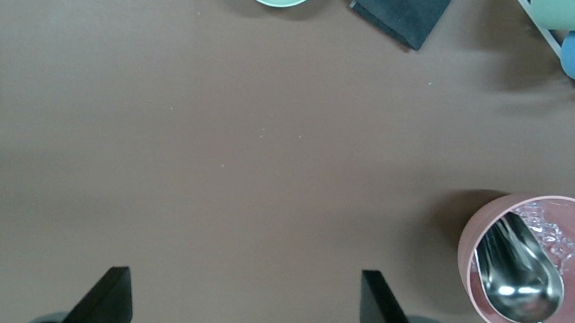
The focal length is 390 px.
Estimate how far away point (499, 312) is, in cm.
50.9
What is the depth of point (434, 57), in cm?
53.7
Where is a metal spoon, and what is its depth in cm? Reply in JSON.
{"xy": [520, 280], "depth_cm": 51.2}
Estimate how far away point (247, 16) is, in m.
0.524
